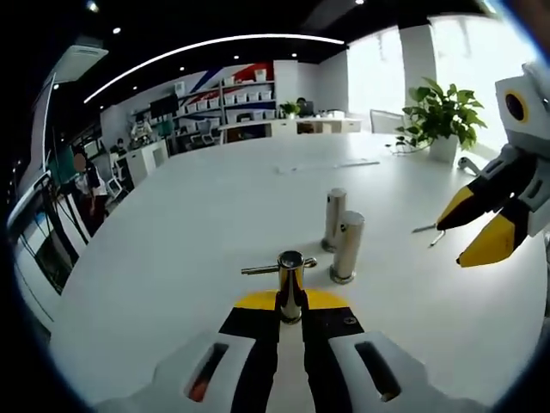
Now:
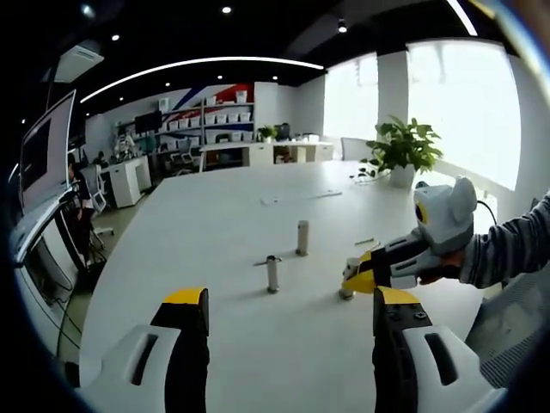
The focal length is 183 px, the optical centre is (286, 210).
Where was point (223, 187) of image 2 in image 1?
[231, 158]
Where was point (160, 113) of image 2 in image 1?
[176, 96]
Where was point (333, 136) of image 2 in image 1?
[360, 112]
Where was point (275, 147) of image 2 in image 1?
[298, 123]
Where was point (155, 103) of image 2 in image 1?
[170, 88]
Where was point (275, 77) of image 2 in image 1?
[294, 55]
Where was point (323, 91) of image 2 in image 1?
[346, 67]
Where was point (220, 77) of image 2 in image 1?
[236, 57]
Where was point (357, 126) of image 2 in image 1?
[385, 100]
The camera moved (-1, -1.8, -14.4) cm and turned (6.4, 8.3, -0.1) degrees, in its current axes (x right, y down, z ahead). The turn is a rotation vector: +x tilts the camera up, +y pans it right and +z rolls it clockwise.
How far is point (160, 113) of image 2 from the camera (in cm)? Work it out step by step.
Same point in image 1: (176, 96)
Lens distortion: too large to triangulate
Estimated depth ≈ 265.8 cm
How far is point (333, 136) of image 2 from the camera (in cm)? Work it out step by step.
Same point in image 1: (360, 112)
Lens distortion: too large to triangulate
Estimated depth ≈ 402.9 cm
